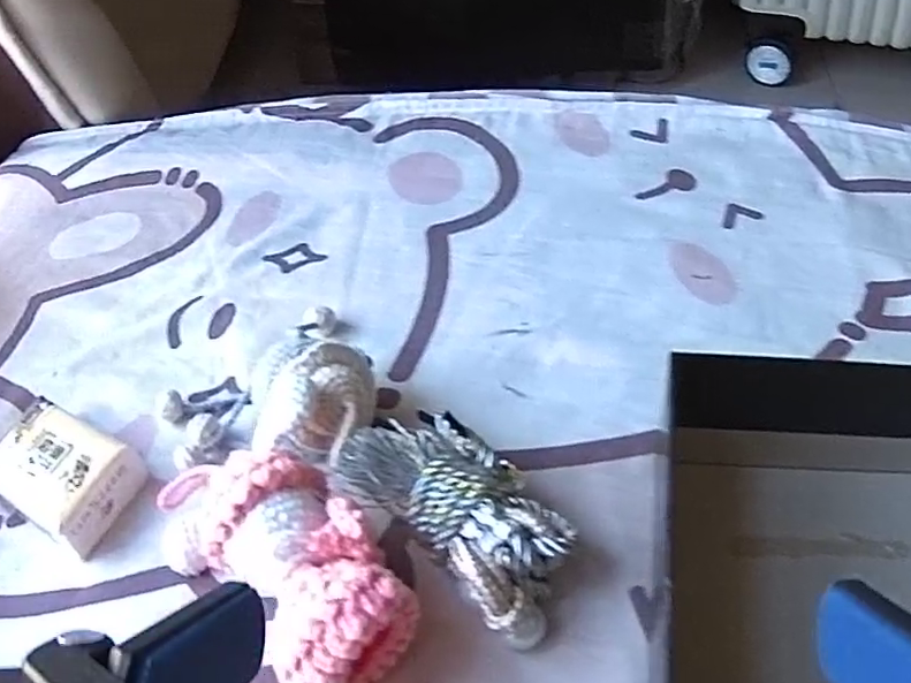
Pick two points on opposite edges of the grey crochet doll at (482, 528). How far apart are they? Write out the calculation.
Real size ~ 9.1 cm
Edge pixels: (372, 427), (547, 588)
Size in the image = sqrt((547 - 372)**2 + (588 - 427)**2) = 238 px
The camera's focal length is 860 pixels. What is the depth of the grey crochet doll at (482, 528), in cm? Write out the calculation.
Depth = focal length * real size / size in the image = 860 * 9.1 / 238 = 32.9 cm
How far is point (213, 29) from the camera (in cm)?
79.7
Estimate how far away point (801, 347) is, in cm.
40.6
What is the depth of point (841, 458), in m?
0.347
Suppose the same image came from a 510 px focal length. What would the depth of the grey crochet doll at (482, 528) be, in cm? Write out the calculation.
Depth = focal length * real size / size in the image = 510 * 9.1 / 238 = 19.5 cm
